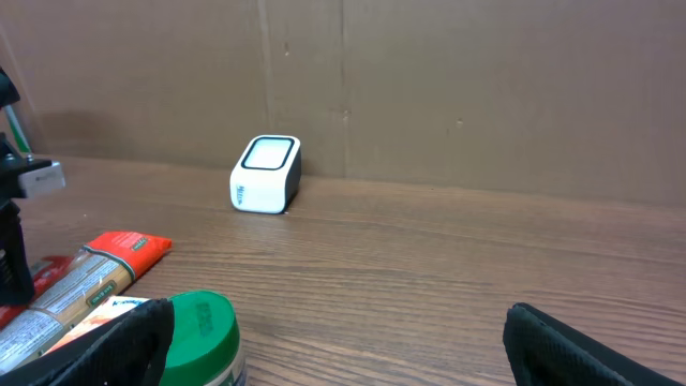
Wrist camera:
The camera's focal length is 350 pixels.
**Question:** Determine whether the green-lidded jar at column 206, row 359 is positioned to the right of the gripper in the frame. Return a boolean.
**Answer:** False

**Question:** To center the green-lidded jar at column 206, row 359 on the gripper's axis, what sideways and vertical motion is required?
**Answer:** You'd move 8.1 centimeters left and 10.8 centimeters down.

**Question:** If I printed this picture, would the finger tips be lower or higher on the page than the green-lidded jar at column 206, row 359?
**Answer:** In the picture, the finger tips appear higher than the green-lidded jar at column 206, row 359.

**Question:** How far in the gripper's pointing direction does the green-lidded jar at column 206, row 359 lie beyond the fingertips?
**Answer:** 7.5 centimeters or so.

